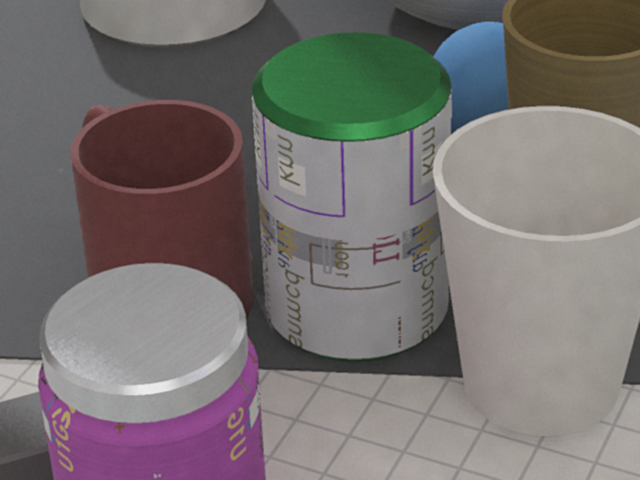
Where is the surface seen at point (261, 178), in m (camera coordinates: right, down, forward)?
(-0.022, -0.023, 0.646)

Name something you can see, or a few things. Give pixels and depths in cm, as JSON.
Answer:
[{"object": "cup", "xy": [542, 289], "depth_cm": 58.2}, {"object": "jar", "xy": [150, 379], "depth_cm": 51.2}]

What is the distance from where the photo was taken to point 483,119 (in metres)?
0.628

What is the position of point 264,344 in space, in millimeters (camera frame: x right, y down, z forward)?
(-22, 42, 683)

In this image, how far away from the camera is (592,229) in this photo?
2.125 ft

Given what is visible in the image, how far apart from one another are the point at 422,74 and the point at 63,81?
0.276 m

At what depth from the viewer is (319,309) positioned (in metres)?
0.655

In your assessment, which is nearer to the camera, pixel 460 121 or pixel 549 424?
pixel 549 424

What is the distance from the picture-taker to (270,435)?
64.2cm

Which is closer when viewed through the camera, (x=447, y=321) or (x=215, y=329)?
(x=215, y=329)

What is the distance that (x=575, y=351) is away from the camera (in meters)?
0.604

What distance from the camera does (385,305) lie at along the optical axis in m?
0.652

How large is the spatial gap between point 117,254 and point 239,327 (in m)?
0.137

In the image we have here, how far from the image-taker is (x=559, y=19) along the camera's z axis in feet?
2.270

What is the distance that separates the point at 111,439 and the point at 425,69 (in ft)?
0.652

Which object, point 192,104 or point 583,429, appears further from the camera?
point 192,104

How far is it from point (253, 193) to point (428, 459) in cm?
18.6

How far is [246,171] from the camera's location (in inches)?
30.82
